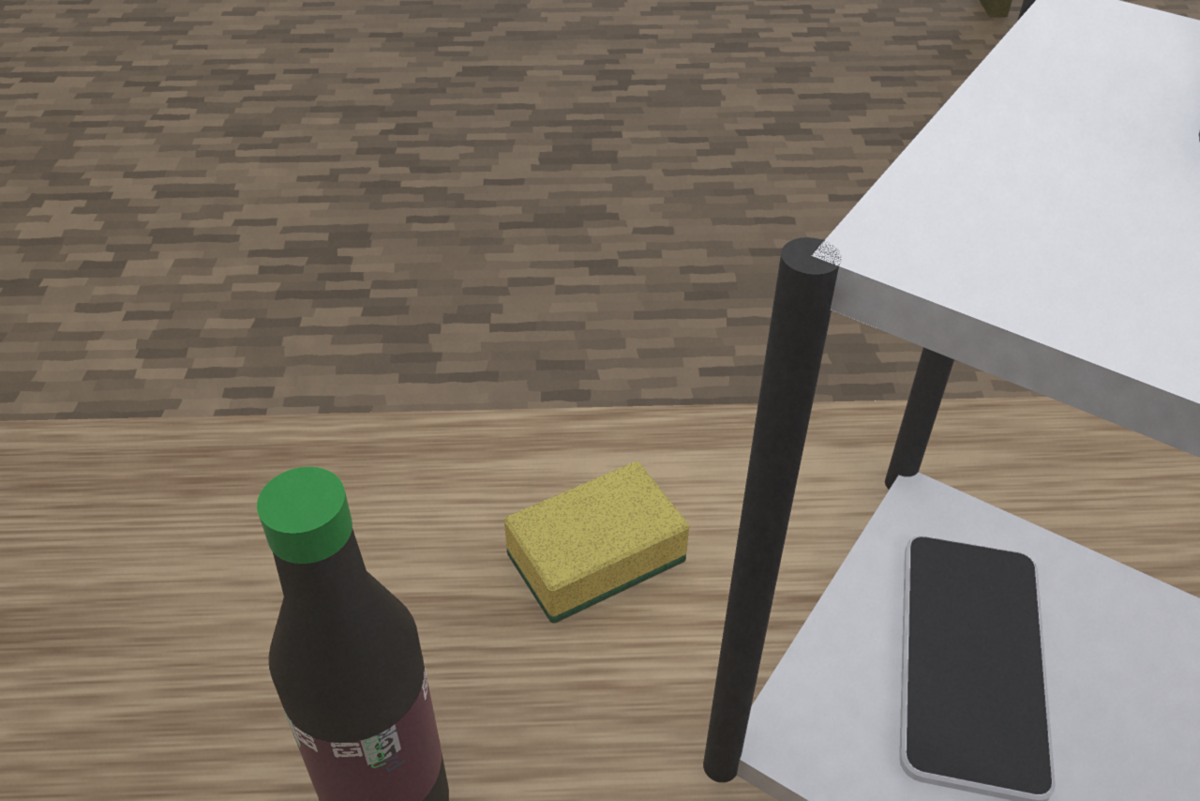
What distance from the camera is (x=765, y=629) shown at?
0.458 m

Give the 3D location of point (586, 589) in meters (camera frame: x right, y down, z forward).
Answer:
(-0.008, 0.105, 0.607)

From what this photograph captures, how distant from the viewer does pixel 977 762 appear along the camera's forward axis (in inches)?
20.86

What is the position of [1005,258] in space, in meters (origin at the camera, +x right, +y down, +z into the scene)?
(0.121, -0.042, 0.326)

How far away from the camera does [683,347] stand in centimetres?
216.2

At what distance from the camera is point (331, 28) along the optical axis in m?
3.116

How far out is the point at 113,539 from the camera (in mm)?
654

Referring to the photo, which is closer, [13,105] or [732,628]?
[732,628]

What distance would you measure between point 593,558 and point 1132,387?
0.357 metres

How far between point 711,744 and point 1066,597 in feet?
0.747

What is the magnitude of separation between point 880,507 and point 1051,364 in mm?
362

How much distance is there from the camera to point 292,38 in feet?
10.074

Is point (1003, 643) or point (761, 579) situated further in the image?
point (1003, 643)

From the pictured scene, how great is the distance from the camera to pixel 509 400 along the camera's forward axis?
205.3cm

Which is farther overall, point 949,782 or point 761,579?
point 949,782

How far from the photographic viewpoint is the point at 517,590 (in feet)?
2.066

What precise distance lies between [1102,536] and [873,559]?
151mm
